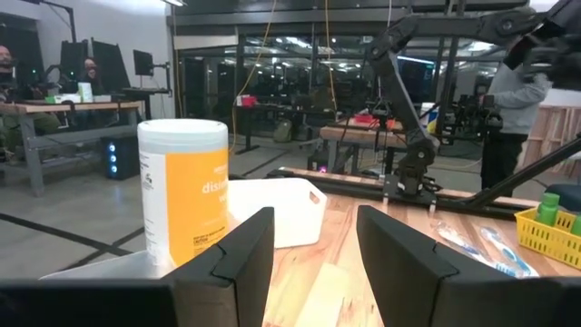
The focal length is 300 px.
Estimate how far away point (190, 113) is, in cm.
517.8
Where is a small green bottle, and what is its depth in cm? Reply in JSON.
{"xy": [547, 210], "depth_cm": 52.5}
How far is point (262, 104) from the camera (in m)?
4.649
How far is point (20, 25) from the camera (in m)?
3.431
